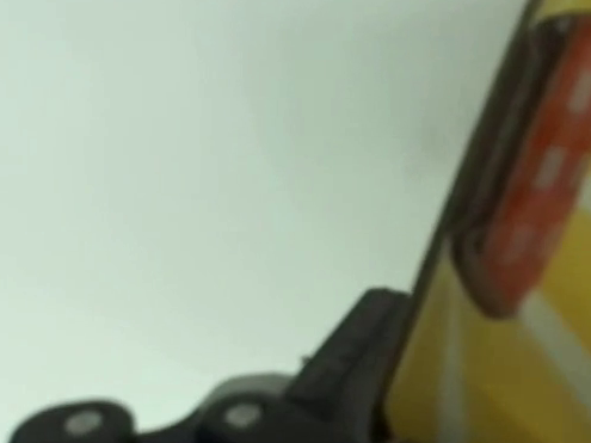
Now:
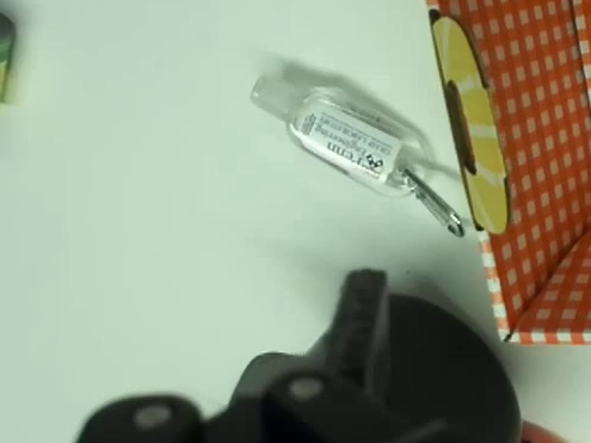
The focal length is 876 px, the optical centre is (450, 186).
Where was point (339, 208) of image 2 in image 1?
out of view
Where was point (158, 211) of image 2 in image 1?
out of view
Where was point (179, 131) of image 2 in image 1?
out of view
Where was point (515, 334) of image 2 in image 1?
out of view
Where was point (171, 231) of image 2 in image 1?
out of view
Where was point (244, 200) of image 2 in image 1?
out of view
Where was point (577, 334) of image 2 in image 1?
out of view
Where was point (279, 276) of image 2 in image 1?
out of view
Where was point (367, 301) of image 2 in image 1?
on the gripper
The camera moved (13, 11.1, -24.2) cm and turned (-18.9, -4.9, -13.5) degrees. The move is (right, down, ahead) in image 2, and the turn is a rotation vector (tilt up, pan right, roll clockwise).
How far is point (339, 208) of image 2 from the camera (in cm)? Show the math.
Match in image 1: out of view, so can't triangulate
Estimated depth ≈ 48.9 cm
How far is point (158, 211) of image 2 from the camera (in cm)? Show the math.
Match in image 1: out of view, so can't triangulate
Estimated depth ≈ 55.3 cm
